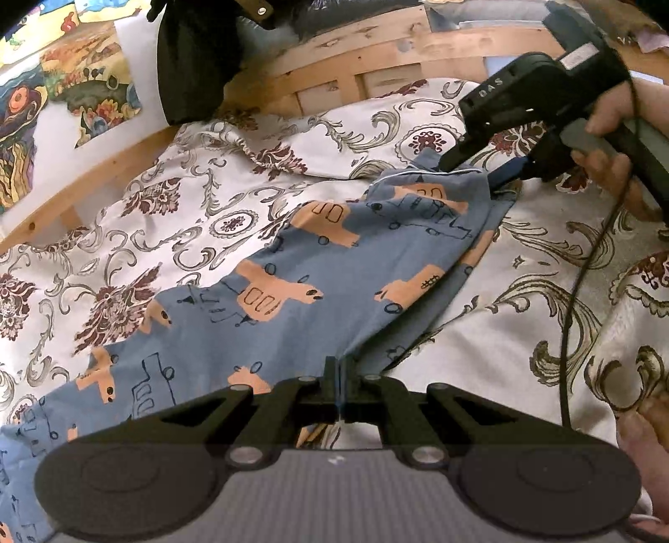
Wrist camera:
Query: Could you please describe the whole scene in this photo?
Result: A blue-grey garment printed with orange and outlined animals lies across a bed covered in white fabric with floral and scroll patterns. A hand on the right holds a dark gripper-like device with a cable, and another dark gripper is at the bottom of the view. Behind the bed are a wooden rail and colourful pictures on the wall.
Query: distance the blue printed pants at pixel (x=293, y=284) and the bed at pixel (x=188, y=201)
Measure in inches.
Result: 15.1 inches.
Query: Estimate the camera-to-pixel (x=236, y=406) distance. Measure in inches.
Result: 3.1 inches.
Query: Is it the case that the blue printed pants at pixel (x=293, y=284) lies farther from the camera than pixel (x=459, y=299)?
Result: Yep.
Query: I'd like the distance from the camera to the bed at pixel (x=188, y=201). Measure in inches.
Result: 19.5 inches.
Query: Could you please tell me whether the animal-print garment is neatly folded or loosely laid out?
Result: The animal-print garment is loosely laid out with some creases, not neatly folded.
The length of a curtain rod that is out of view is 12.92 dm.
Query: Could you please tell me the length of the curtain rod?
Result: The curtain rod is 12.92 dm long.
